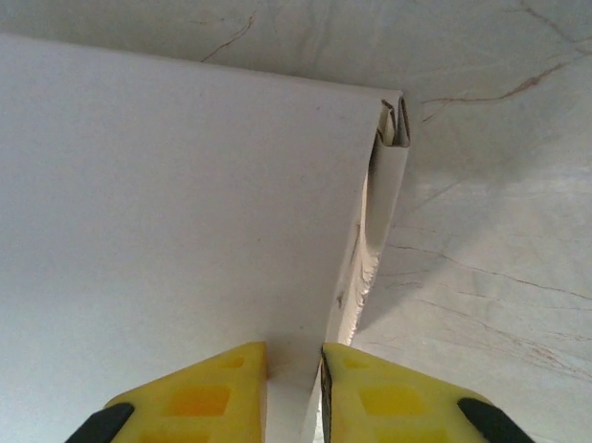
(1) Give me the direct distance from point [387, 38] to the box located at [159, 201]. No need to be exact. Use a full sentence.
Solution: The direct distance between point [387, 38] and the box located at [159, 201] works out to 71 mm.
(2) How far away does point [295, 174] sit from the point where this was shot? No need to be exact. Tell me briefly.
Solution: The range from the camera to point [295, 174] is 90 mm.
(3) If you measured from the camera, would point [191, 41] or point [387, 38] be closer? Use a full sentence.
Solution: Between point [191, 41] and point [387, 38], the one closer to the camera is point [387, 38].
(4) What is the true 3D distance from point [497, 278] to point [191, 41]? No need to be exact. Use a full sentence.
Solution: The real-world distance between point [497, 278] and point [191, 41] is approximately 122 mm.
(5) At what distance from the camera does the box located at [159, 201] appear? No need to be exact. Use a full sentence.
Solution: Measured from the camera, the box located at [159, 201] is 100 mm away.
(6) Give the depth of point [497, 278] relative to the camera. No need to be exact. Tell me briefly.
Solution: The range from the camera to point [497, 278] is 118 mm.
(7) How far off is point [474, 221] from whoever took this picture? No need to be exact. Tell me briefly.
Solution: The camera depth at point [474, 221] is 110 mm.
